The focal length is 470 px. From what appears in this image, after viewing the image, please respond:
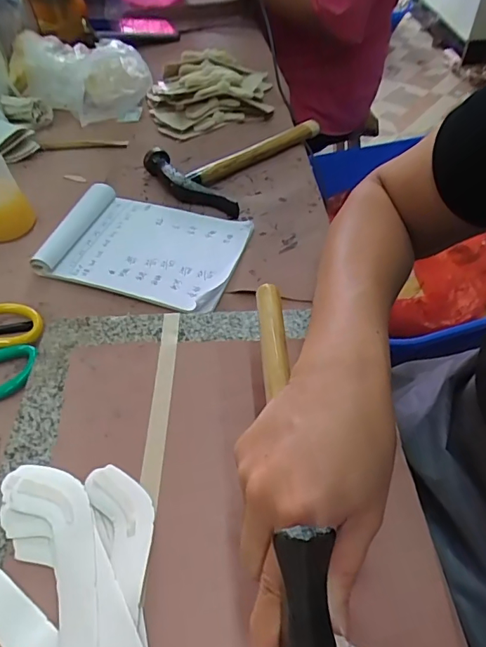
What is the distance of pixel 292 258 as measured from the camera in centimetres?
51.0

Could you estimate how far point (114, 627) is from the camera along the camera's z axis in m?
0.27

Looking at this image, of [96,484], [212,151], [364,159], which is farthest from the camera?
[364,159]

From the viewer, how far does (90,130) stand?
688 mm

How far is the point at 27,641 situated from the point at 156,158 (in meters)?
0.51

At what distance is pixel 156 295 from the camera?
0.48 m

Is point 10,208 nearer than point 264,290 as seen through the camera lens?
No

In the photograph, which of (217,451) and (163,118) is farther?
(163,118)

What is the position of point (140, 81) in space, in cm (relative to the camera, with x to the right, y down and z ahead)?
(-15.4, -36.2, 70.5)

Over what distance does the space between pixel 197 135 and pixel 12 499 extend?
53.9 centimetres

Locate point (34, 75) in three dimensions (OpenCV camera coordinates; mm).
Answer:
(-312, -372, 706)

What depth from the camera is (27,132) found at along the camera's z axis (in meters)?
0.64

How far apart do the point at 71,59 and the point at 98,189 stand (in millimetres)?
308

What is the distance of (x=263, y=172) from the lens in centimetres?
61.8

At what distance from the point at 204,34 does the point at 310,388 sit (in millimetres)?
988

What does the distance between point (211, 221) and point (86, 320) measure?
0.20m

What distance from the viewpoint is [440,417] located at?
35.7 centimetres

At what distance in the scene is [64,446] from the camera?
0.36 metres

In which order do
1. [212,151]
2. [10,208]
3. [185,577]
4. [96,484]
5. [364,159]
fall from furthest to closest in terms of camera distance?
[364,159], [212,151], [10,208], [96,484], [185,577]

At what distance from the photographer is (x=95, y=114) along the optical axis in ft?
2.33

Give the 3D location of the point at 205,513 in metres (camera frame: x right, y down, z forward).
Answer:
(-0.026, 0.129, 0.320)

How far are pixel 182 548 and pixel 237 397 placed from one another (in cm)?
11.7

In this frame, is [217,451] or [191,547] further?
[217,451]
